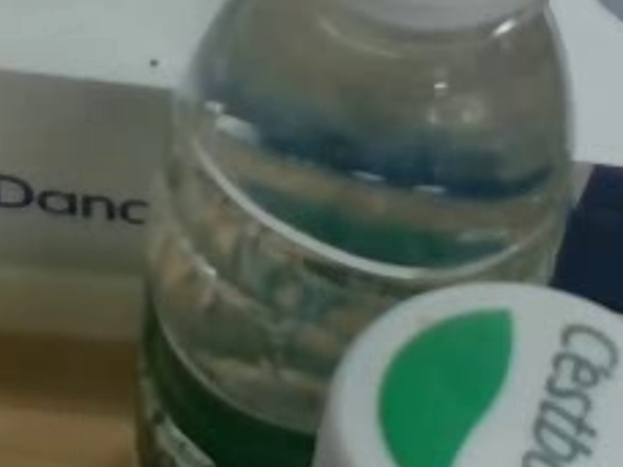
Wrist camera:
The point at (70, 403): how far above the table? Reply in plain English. Measured up from the table, the point at (70, 403) is at 0.000 m.
